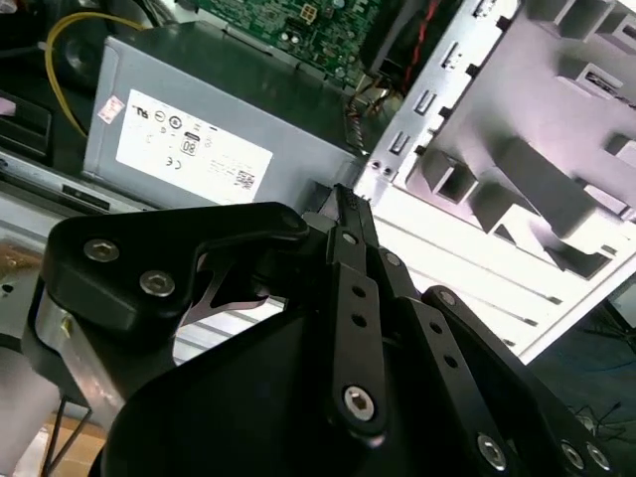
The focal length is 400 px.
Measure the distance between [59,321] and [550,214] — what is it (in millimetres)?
285

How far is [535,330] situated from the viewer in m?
0.482

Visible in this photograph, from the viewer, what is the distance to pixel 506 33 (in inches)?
12.16

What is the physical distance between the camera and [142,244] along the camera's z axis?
0.273 ft

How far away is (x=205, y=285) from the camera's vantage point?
0.328ft

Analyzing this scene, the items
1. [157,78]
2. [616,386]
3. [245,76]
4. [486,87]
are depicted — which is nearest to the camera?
[157,78]

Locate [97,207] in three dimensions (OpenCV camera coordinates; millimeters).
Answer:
(-125, -16, 223)

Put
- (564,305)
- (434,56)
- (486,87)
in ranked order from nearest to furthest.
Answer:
(434,56) → (486,87) → (564,305)

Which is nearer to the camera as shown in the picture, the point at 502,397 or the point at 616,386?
the point at 502,397

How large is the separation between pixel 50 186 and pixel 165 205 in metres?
0.062

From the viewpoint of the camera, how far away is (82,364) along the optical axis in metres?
0.074

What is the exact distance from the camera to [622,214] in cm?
37.2

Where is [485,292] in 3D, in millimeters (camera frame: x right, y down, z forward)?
(195, 66, 453)

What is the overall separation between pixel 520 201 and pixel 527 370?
29.8cm

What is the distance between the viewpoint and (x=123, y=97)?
19.9cm

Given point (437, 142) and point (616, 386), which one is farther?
point (616, 386)

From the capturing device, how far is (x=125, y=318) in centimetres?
7.1

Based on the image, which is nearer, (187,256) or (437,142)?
(187,256)

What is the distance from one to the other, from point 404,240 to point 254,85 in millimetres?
250

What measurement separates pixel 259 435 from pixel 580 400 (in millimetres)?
2257

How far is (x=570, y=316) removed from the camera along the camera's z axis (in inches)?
18.44

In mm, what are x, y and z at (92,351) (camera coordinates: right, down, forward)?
(-41, 21, 71)

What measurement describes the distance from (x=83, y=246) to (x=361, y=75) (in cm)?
28.9
